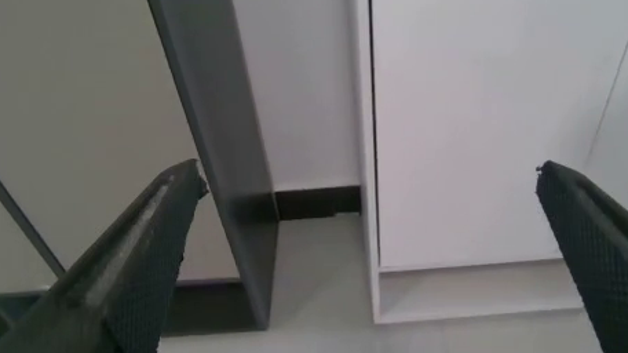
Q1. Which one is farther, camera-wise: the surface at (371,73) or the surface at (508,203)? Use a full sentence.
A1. Of the surface at (371,73) and the surface at (508,203), the more distant from the viewpoint is the surface at (508,203).

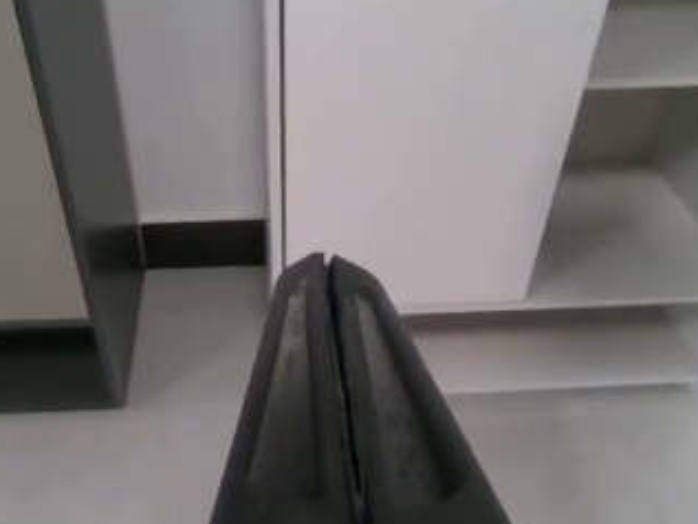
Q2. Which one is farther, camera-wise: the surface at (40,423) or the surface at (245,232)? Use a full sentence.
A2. Of the surface at (40,423) and the surface at (245,232), the more distant from the viewpoint is the surface at (245,232).

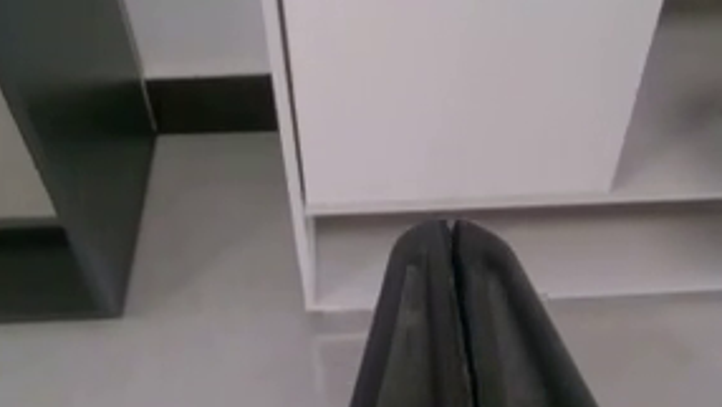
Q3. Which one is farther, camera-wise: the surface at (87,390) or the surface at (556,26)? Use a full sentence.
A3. Of the surface at (87,390) and the surface at (556,26), the more distant from the viewpoint is the surface at (87,390).

